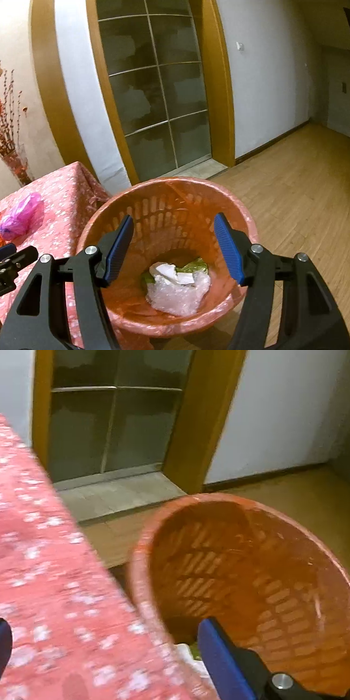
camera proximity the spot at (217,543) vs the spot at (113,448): the spot at (217,543)
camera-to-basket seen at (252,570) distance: 41.2 centimetres
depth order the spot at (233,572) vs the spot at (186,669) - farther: the spot at (233,572)
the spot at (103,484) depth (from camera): 165.8 centimetres
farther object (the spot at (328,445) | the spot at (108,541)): the spot at (328,445)
